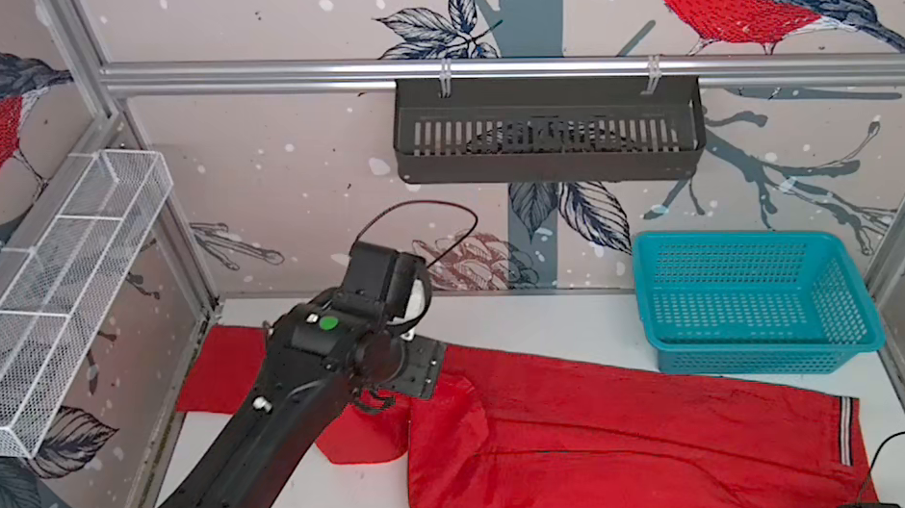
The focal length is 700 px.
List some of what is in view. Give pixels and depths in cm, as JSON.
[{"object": "teal plastic basket", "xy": [780, 300], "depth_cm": 124.0}]
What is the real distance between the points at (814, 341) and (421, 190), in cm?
69.9
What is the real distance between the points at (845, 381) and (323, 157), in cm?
90.2
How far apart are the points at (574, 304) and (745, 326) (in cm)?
30.0
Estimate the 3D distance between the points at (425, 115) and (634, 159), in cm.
33.6
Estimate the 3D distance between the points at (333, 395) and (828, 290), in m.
0.927
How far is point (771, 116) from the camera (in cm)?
104.5
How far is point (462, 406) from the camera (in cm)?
99.7
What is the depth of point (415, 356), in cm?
75.8
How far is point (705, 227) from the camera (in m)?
1.197
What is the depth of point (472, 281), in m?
1.287
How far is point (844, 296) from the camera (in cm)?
112.8
